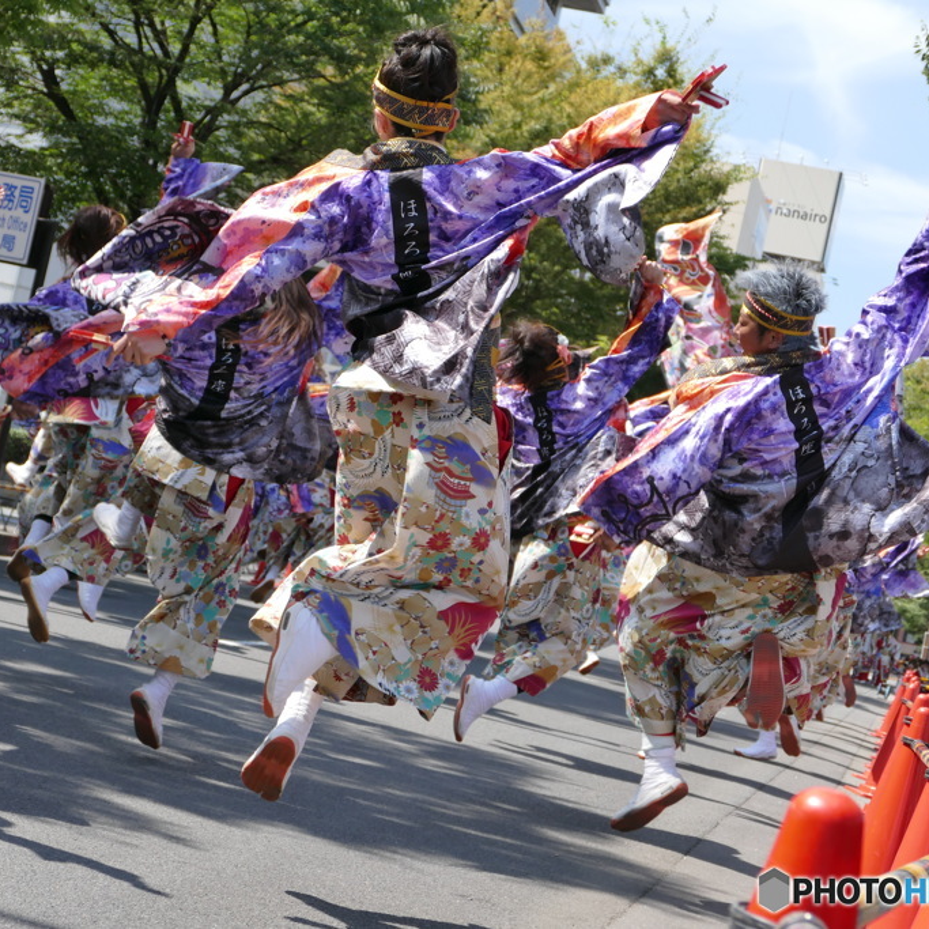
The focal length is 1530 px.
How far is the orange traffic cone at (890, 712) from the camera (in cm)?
949.6
